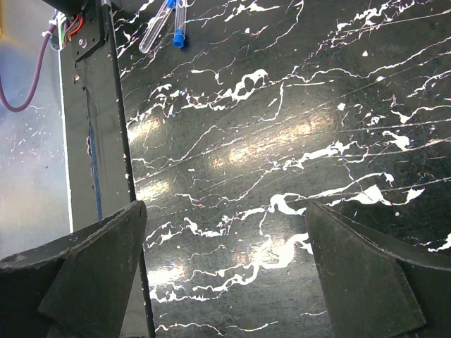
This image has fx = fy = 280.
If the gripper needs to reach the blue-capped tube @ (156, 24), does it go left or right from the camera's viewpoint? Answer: left
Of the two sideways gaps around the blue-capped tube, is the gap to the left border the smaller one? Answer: yes
